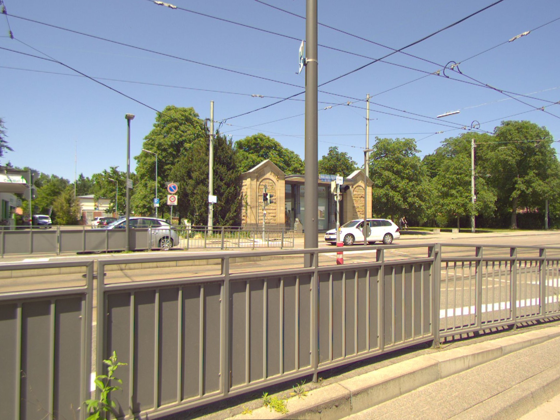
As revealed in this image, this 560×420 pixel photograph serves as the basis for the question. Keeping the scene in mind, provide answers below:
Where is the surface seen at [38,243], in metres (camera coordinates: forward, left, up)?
(10.76, 7.66, -1.01)

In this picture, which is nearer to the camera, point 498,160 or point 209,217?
point 209,217

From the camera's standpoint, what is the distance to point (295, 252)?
43.7 feet

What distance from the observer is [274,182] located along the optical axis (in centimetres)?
2510

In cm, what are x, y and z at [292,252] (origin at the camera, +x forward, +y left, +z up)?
(1316, -45, -155)

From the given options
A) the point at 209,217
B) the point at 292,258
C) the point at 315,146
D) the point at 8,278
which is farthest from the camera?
the point at 209,217

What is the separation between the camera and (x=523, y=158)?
149 ft

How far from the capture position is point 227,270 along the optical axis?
9.32 meters

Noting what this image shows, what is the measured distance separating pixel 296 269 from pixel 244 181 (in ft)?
50.4

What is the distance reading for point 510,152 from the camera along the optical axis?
4374 centimetres

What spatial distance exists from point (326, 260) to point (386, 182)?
917 inches

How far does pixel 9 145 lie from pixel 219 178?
719 inches

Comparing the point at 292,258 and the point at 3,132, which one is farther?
the point at 3,132

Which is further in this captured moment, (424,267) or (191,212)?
(191,212)

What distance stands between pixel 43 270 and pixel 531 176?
171 feet

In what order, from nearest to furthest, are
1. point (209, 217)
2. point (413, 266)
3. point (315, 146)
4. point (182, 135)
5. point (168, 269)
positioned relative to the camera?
point (315, 146) < point (168, 269) < point (413, 266) < point (209, 217) < point (182, 135)

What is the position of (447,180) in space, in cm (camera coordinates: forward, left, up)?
(4059, -1949, 333)

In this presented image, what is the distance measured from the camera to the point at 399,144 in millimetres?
34774

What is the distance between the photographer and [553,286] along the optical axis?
4687 millimetres

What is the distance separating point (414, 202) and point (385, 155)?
201 inches

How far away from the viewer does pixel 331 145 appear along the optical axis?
136 ft

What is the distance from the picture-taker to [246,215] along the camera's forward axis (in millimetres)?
24004

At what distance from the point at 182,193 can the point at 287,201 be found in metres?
8.22
